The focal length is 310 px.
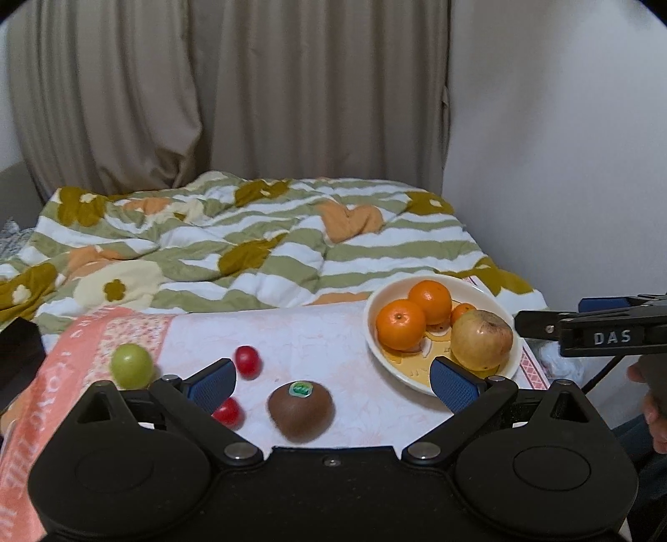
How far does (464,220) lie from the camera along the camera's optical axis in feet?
4.026

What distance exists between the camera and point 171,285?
0.724m

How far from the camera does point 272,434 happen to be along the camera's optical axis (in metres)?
0.276

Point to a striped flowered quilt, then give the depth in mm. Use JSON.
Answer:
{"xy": [249, 246], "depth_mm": 834}

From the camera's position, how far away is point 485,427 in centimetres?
7.1

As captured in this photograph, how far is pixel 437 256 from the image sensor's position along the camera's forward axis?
33.33 inches

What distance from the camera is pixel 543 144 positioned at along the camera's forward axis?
69.4 cm

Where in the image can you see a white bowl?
(379, 358)

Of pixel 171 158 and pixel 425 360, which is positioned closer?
pixel 425 360

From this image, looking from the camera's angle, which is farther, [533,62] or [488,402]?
[533,62]

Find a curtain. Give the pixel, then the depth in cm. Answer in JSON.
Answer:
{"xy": [249, 84], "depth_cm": 110.8}

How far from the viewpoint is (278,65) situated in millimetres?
1058

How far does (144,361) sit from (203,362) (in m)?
0.072

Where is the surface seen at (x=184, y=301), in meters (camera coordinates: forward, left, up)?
(0.684, 0.357, -0.025)

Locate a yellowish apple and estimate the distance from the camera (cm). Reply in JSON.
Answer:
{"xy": [481, 340], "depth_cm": 29.6}

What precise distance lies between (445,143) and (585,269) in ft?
2.913

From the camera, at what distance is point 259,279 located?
0.684 meters

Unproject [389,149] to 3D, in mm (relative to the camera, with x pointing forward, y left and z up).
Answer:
(1410, -274, 692)

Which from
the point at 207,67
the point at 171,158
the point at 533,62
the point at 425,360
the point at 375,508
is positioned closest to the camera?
the point at 375,508

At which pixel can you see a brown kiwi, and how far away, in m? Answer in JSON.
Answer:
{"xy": [300, 410], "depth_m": 0.262}

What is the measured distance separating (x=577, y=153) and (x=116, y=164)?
1726mm

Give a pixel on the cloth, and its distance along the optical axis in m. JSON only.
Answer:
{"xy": [316, 341], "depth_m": 0.373}

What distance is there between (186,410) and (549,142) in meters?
1.002
